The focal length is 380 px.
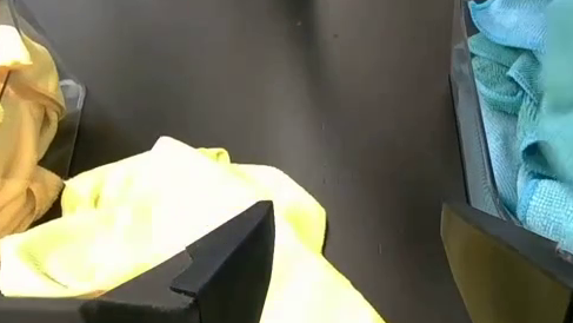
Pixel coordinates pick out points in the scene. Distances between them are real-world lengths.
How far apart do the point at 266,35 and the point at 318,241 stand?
0.227 m

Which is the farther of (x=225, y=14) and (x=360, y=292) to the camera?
(x=225, y=14)

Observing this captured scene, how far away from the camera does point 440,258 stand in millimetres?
247

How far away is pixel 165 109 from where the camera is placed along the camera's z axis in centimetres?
36.3

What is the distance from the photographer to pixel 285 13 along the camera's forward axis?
403mm

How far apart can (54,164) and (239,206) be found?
19.2cm

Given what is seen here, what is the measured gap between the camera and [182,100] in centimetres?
36.4

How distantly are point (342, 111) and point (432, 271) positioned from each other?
149mm

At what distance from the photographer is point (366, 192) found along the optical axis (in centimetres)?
28.2

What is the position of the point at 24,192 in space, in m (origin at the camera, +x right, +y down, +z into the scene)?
(-0.192, 0.023, 0.299)

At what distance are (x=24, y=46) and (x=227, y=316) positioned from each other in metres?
0.301

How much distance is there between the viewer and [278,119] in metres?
0.332

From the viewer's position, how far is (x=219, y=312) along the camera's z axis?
6.7 cm

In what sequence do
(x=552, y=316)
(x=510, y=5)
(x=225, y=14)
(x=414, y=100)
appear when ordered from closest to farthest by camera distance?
(x=552, y=316) < (x=510, y=5) < (x=414, y=100) < (x=225, y=14)

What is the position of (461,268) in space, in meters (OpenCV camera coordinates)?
(0.044, 0.026, 0.091)

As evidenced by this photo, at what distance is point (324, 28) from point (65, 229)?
0.921ft

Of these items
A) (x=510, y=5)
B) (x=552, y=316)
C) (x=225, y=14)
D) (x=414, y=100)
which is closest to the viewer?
(x=552, y=316)

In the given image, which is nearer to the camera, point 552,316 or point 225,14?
point 552,316

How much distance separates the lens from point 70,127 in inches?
14.54

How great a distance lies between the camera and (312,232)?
0.262 meters

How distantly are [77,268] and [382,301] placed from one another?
185 millimetres

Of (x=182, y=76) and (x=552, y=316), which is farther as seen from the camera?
(x=182, y=76)

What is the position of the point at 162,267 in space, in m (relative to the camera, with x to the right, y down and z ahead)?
(-0.022, 0.019, 0.070)
